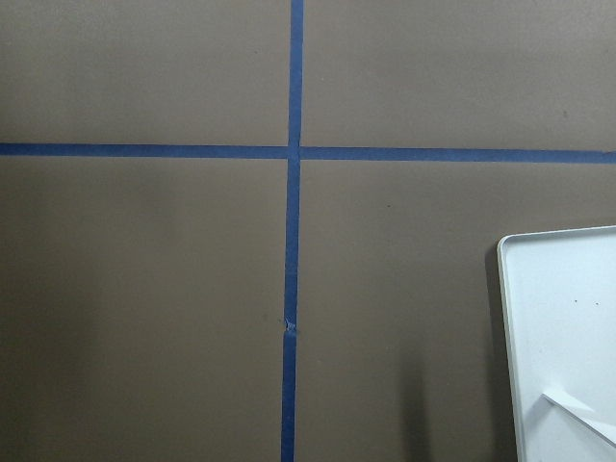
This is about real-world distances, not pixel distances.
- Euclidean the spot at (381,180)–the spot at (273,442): 0.21 metres
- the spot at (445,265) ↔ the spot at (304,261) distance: 0.11 metres
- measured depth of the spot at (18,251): 0.35 metres
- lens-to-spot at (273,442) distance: 0.33 metres
